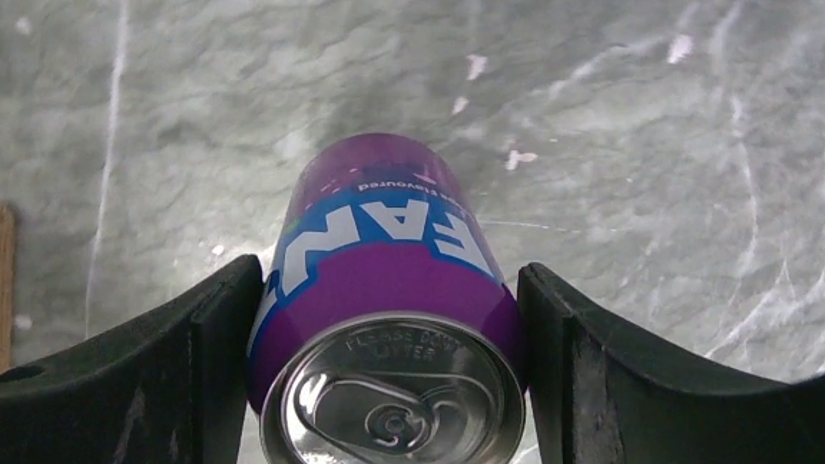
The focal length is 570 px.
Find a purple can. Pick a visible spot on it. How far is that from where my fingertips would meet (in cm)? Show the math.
Where the fingertips would meet: at (405, 266), depth ≈ 14.9 cm
Purple can: at (386, 348), depth ≈ 10.8 cm
Ahead = object depth − fingertip depth = 10.8 − 14.9 = -4.1 cm
Right of the fingertips ≈ -0.3 cm
Down from the fingertips ≈ 1.1 cm
Distance = √(ahead² + right² + down²) = √((-4.1)² + (-0.3)² + 1.1²) = 4.3 cm
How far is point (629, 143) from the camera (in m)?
0.227
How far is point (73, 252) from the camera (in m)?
0.236
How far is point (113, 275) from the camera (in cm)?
24.1
